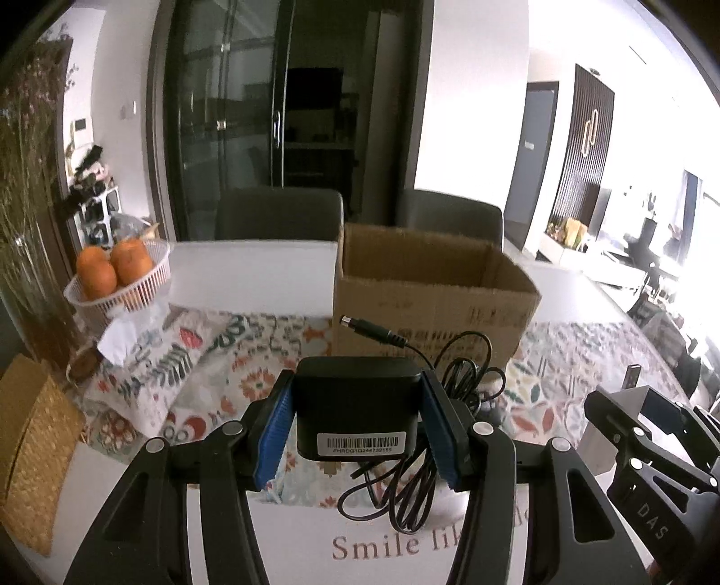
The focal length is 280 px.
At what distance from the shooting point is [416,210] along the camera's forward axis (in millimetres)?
833

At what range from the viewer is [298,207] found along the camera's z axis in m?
0.69

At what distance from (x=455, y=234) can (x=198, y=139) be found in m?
1.50

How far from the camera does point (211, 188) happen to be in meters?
1.42

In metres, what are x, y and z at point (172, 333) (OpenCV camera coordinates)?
(-0.237, 0.035, 0.298)

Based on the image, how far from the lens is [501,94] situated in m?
1.02

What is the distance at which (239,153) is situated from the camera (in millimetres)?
1303

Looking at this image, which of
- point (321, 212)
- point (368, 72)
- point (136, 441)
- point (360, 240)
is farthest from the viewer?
point (368, 72)

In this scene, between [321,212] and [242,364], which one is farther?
[321,212]

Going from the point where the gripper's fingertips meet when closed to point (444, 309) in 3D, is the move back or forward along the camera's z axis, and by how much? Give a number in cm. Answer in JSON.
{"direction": "forward", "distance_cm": 14.8}

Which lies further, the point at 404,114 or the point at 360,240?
the point at 404,114

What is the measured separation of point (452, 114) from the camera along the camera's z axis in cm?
112.4

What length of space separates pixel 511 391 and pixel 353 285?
0.911 feet

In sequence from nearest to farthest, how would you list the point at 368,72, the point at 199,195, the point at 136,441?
the point at 136,441 < the point at 368,72 < the point at 199,195

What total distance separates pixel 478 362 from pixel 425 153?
50.99 inches

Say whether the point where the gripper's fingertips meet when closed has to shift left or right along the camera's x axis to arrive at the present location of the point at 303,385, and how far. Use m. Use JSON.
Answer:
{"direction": "left", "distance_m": 0.021}

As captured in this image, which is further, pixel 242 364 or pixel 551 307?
pixel 551 307

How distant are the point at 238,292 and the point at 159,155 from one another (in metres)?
1.45

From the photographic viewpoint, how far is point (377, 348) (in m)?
0.31

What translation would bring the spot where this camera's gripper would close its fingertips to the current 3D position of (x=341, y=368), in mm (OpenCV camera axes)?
(-6, -9, -18)

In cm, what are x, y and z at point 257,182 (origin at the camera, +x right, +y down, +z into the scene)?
(-58.0, -71.6, 142.3)

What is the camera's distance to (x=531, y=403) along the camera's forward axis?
322 mm

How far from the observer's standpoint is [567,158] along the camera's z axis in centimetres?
181.8

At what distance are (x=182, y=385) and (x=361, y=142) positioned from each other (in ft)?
5.23

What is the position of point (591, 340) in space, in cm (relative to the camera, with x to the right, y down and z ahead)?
(51.0, 7.6, 44.0)

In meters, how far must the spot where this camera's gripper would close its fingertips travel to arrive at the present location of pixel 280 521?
0.20

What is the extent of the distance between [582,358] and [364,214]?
1.51 meters
